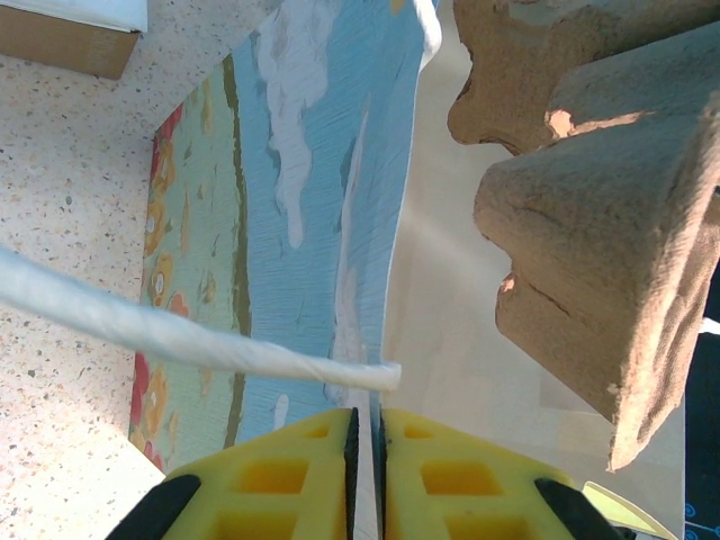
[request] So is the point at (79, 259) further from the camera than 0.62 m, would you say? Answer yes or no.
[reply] no
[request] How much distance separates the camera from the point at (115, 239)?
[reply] Approximately 0.285 m.
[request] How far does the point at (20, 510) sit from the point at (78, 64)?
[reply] My estimate is 0.264 m.
